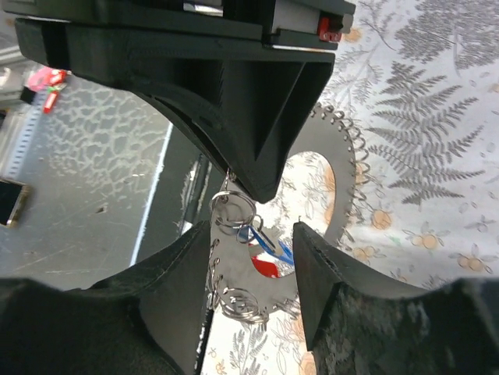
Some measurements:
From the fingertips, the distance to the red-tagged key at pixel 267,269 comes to 1.7 in.
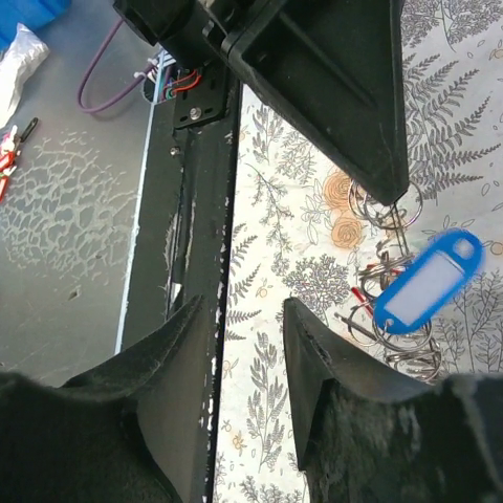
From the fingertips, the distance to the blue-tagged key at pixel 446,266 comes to 2.9 in.
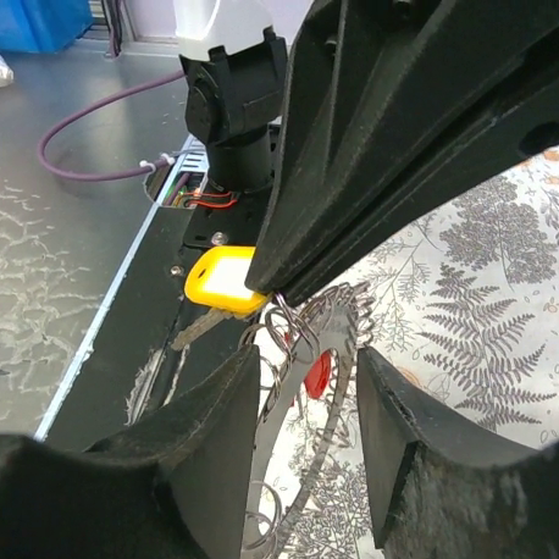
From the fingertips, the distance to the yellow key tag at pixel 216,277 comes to 1.5 in.
